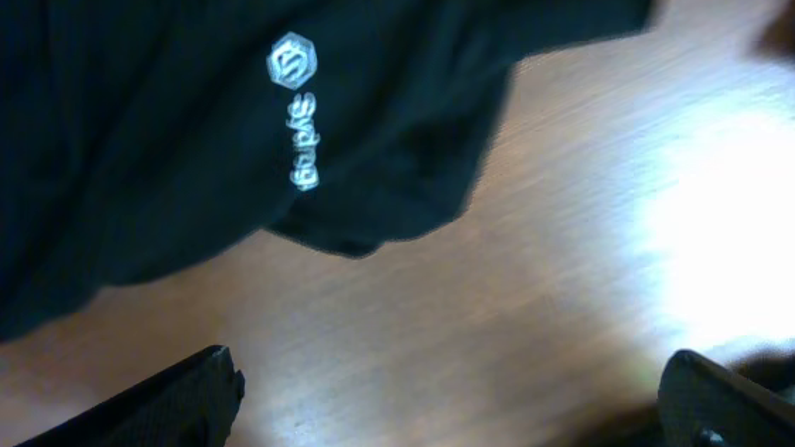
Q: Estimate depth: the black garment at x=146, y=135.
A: approx. 26.0 cm
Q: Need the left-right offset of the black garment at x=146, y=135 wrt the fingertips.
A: left 17.4 cm
